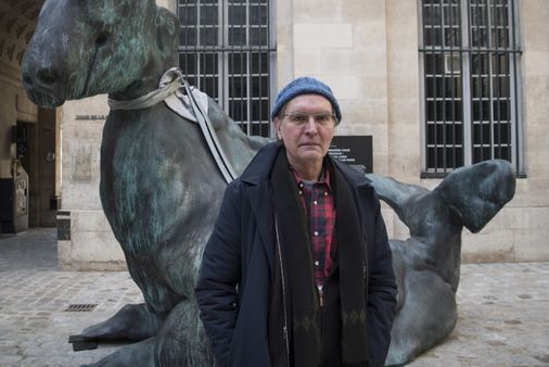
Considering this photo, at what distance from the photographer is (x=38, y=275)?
784 centimetres

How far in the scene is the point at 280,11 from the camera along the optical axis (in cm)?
865

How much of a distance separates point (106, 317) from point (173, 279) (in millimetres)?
2938

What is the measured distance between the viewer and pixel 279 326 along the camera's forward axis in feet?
5.64

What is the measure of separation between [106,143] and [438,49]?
7638 millimetres

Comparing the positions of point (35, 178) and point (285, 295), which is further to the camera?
point (35, 178)

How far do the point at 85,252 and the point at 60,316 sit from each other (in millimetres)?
2882

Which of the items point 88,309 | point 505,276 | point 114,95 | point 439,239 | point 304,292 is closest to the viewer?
point 304,292

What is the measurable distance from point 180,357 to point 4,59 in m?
12.9

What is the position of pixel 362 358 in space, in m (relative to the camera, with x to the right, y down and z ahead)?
(0.28, 0.57, 1.74)

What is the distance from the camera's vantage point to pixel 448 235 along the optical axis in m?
4.43

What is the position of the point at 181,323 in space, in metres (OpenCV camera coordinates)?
(-0.51, 0.76, 2.86)

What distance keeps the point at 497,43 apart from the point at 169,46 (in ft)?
26.2

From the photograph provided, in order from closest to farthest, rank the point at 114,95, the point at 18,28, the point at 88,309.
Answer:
the point at 114,95, the point at 88,309, the point at 18,28

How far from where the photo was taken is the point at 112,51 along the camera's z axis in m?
2.54

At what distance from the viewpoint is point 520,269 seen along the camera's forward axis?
8410 mm

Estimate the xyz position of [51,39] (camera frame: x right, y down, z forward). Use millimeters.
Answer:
(-1004, -647, 2244)

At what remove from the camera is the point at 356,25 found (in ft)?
28.2

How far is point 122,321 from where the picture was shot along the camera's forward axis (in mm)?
4181

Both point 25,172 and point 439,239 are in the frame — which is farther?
point 25,172

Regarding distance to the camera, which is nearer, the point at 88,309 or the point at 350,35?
the point at 88,309

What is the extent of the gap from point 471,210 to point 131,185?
8.74 ft

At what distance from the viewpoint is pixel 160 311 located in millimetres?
3175
